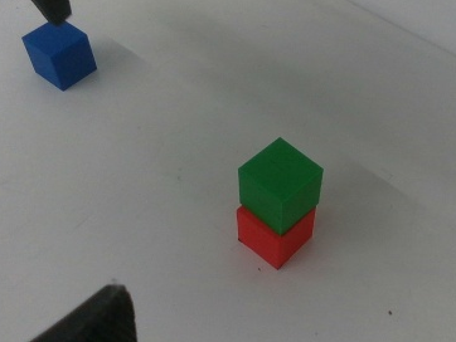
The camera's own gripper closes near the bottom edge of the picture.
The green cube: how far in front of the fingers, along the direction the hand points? 32.6 centimetres.
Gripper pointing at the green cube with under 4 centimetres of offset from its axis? No.
